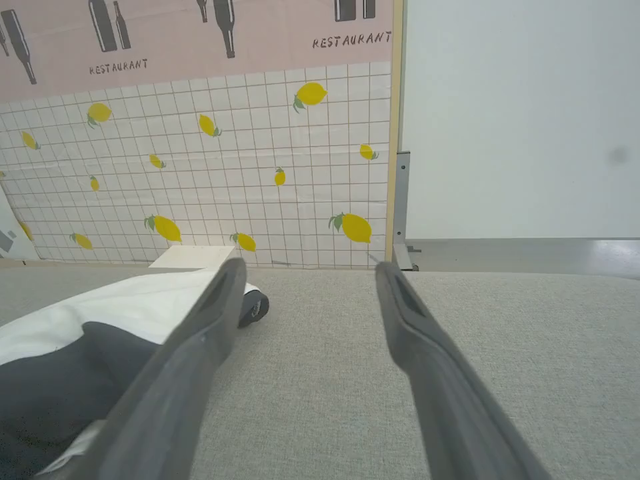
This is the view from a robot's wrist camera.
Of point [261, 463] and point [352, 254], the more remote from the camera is point [352, 254].
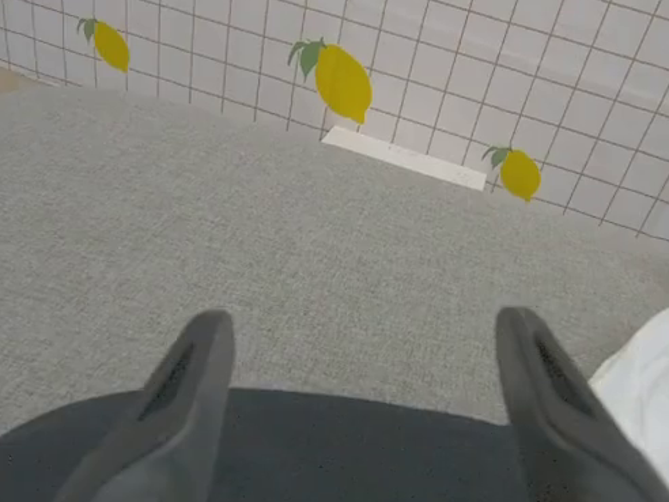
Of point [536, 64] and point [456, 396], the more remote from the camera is point [536, 64].
